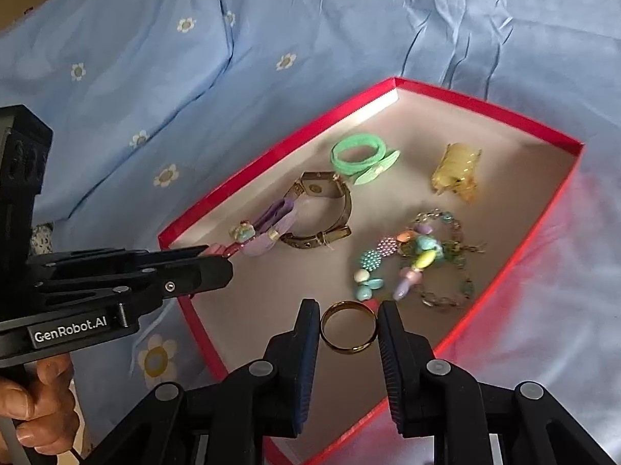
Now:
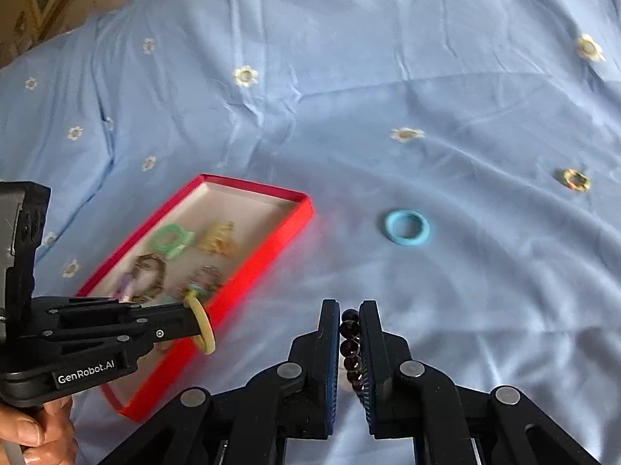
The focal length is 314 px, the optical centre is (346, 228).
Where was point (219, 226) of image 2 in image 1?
[466, 154]
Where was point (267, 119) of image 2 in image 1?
[464, 35]
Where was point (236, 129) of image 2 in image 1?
[420, 37]
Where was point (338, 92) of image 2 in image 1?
[558, 29]
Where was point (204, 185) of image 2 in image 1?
[396, 93]
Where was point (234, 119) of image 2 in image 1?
[418, 25]
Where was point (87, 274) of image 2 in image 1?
[195, 188]
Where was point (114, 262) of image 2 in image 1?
[252, 176]
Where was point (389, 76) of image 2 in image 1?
[616, 30]
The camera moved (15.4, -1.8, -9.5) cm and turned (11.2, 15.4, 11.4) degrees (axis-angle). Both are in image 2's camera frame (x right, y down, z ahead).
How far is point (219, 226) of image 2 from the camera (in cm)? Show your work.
In image 1: (466, 154)
Lens distortion: too large to triangulate
Estimated depth ≈ 32.0 cm
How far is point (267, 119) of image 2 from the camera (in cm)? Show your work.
In image 1: (464, 35)
Lens distortion: too large to triangulate
Estimated depth ≈ 52.9 cm
